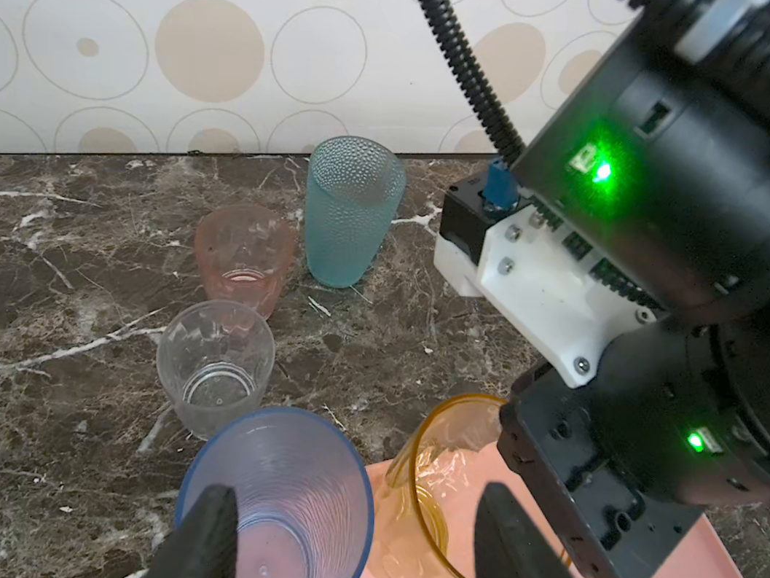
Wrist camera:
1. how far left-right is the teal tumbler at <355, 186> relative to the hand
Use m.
0.007 metres right
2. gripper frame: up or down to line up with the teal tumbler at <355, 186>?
down
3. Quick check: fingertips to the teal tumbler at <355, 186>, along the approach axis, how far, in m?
0.331 metres
